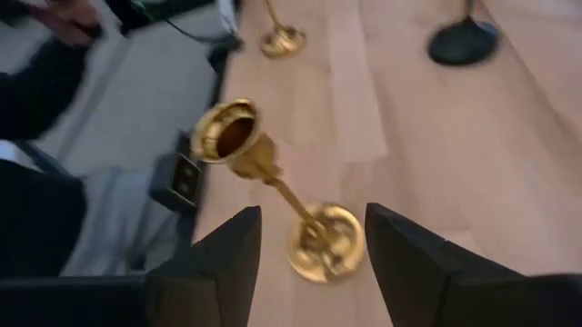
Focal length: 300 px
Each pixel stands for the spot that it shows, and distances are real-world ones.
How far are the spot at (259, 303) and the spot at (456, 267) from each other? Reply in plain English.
approx 20.8 cm
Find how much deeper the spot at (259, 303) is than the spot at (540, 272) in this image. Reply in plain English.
Close to 4.7 cm.
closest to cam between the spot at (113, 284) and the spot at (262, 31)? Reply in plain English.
Going with the spot at (113, 284).
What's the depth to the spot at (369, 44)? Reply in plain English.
36.5 cm, roughly.
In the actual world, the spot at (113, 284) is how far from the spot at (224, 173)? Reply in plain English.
My estimate is 29.7 cm.
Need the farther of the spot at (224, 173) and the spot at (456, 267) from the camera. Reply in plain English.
The spot at (224, 173), I'd say.
